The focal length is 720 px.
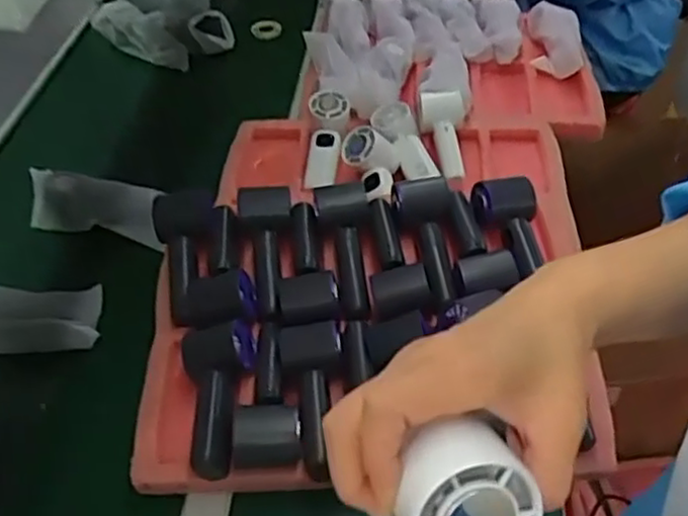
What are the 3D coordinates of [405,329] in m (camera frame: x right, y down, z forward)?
(0.059, 0.069, 0.686)

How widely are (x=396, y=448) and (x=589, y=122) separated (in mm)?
840

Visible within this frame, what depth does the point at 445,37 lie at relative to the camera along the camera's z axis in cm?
111.6

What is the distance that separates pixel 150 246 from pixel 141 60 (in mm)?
432

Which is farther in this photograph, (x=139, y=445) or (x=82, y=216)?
(x=82, y=216)

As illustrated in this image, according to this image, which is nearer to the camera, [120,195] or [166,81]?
[120,195]

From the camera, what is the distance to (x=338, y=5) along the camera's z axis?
1.158 metres

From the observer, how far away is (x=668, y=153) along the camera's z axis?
1597 mm

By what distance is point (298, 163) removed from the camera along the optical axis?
39.16 inches

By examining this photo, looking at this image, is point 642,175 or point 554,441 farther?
point 642,175

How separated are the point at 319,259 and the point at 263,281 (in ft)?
0.229

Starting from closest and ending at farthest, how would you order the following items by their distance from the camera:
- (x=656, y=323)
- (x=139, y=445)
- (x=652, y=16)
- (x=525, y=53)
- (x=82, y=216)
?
(x=656, y=323) < (x=139, y=445) < (x=82, y=216) < (x=525, y=53) < (x=652, y=16)

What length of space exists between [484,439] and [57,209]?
73.9cm

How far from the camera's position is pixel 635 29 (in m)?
1.514

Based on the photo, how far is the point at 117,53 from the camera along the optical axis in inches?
47.33

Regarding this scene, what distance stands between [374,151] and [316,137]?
10.2cm

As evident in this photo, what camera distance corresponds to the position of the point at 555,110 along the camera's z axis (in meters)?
1.048

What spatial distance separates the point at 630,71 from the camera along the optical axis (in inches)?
60.80

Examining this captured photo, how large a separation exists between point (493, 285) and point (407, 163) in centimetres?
27.5

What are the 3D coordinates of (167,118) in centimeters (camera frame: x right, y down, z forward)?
(-29.4, -23.2, 124.1)

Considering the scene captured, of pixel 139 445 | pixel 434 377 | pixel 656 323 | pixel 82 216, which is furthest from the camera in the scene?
pixel 82 216

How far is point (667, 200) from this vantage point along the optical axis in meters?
0.426

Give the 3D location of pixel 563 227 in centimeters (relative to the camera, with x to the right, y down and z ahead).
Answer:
(27.1, -3.8, 87.7)
